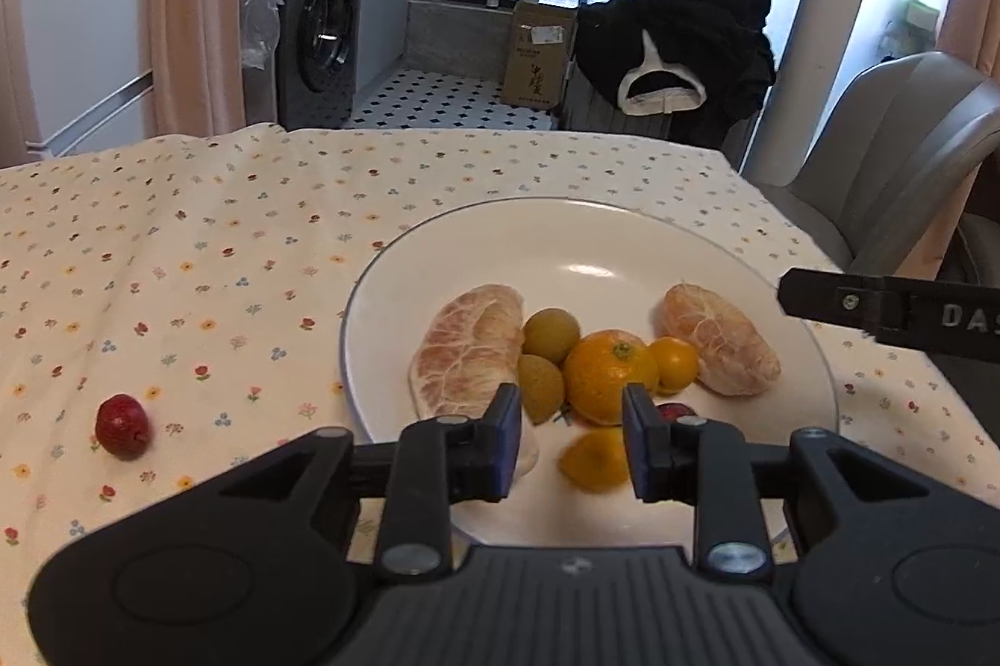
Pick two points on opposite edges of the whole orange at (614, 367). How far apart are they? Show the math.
Real size ≈ 3.9 cm
Opposite edges: (572, 408), (643, 341)
Size in the image = √((643 − 572)² + (408 − 341)²) = 98 px
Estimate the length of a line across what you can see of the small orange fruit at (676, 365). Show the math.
Real size ≈ 2.4 cm
Opposite edges: (670, 336), (682, 389)
Size in the image = √((682 − 670)² + (389 − 336)²) = 54 px
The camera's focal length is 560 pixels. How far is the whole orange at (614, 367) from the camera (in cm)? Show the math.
Depth = focal length × real size / size in the image = 560 × 3.9 / 98 = 22.3 cm
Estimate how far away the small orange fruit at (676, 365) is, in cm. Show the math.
Depth = focal length × real size / size in the image = 560 × 2.4 / 54 = 24.9 cm
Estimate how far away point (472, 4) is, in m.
2.479
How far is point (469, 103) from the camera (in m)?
2.362
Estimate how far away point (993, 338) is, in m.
0.114
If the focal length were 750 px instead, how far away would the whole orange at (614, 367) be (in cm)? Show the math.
Depth = focal length × real size / size in the image = 750 × 3.9 / 98 = 29.8 cm
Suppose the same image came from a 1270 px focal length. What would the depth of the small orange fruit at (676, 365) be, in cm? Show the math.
Depth = focal length × real size / size in the image = 1270 × 2.4 / 54 = 56.4 cm
